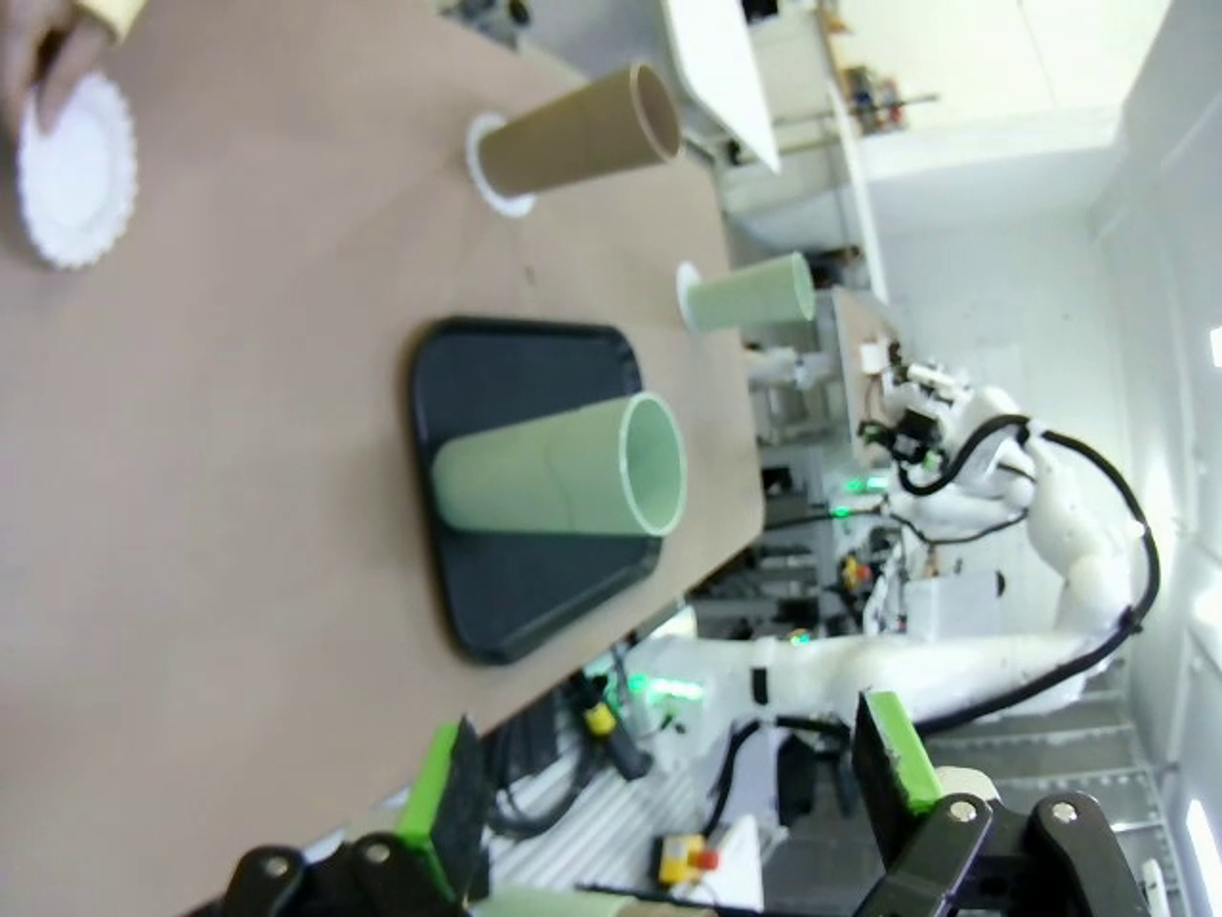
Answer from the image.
Would you mind estimating how wide the cup @ (596, 469) is in inches? Return JSON.
=> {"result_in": 2.8}
What is the longest dimension of the cup @ (596, 469) in inches? Return JSON.
=> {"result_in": 6.8}
Estimate depth: the cup @ (596, 469). Use inches. Return JSON.
=> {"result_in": 15.4}
